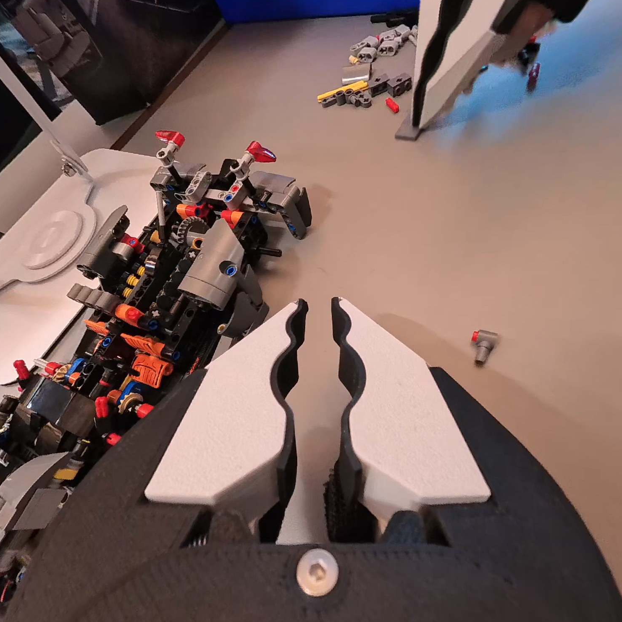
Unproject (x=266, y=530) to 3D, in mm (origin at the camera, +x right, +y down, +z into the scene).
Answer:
(-20, 100, 146)

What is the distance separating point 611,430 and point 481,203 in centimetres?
13.4

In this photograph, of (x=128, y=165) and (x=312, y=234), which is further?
(x=128, y=165)

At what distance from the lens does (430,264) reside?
0.627 feet

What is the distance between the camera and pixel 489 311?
0.550 ft

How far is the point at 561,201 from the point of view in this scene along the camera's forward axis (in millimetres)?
187

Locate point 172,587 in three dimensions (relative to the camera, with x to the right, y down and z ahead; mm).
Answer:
(-20, 39, 45)

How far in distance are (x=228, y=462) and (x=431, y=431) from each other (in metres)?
0.045

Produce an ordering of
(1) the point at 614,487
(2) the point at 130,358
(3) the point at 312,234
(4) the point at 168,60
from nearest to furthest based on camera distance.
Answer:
1. (1) the point at 614,487
2. (2) the point at 130,358
3. (3) the point at 312,234
4. (4) the point at 168,60

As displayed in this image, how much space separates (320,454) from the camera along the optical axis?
156 mm

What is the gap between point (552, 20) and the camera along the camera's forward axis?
0.264 meters

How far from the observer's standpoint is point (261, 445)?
71 mm

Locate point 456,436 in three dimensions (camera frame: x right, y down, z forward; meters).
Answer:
(0.032, 0.028, 0.072)

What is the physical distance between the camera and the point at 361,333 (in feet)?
0.358

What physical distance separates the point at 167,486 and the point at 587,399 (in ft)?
0.528

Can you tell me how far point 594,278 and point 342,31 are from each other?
0.335m

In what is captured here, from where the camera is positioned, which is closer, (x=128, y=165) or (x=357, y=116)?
(x=357, y=116)

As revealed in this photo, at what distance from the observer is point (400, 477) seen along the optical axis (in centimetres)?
6.3

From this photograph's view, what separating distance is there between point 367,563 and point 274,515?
4.68 inches

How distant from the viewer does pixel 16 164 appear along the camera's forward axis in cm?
43.0

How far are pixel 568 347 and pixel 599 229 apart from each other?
2.74 inches

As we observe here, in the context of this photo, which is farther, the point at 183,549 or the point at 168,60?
the point at 168,60

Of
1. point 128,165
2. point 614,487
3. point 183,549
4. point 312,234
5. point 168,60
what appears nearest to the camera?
point 183,549
